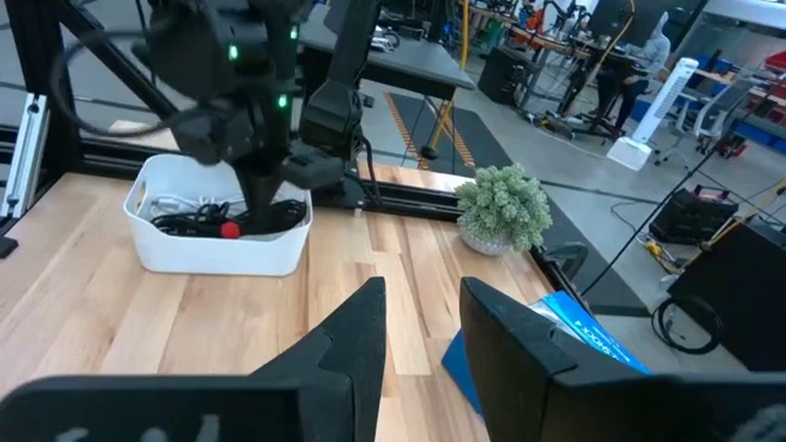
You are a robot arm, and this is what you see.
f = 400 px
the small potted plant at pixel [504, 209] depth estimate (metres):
0.575
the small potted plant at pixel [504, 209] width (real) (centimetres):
13.1
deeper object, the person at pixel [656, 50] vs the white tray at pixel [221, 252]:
person
